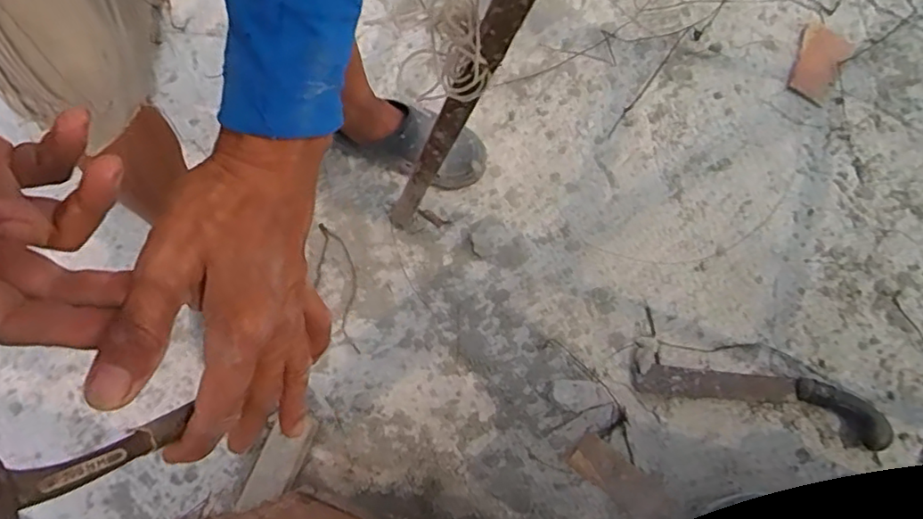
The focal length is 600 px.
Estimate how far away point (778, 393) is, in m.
0.86
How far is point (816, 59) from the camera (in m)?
1.05
